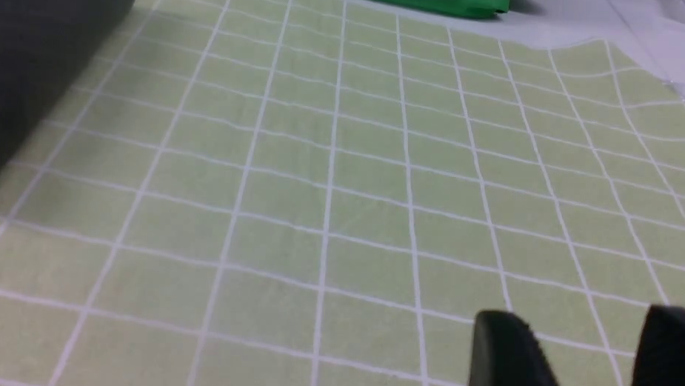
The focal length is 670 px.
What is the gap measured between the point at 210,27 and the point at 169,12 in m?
0.03

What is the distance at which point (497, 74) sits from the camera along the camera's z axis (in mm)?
544

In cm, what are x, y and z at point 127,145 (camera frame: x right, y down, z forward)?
(-11.6, -2.6, 36.2)

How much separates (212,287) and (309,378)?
0.06 m

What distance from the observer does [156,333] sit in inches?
10.80

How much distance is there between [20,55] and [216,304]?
0.558 feet

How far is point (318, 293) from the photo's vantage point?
1.026 ft

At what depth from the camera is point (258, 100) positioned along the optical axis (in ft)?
1.41

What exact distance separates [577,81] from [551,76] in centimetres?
2.3

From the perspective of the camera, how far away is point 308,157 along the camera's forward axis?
39.4cm

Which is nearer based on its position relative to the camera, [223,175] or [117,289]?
[117,289]

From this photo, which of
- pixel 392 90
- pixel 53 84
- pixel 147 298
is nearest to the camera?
pixel 147 298

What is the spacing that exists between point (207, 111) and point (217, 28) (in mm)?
112

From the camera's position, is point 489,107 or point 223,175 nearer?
point 223,175

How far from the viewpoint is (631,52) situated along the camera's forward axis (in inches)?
25.65

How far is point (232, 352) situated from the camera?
0.28m

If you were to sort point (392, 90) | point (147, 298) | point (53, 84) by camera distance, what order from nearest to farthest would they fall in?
point (147, 298) → point (53, 84) → point (392, 90)

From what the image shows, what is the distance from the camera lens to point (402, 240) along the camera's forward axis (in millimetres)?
357

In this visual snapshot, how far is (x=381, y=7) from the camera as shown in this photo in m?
0.59

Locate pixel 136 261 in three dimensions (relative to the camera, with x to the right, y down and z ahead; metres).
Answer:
(-0.092, 0.030, 0.301)

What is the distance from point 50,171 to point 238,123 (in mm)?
113

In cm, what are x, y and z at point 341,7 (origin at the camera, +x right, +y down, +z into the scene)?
(-0.1, -15.9, 57.4)
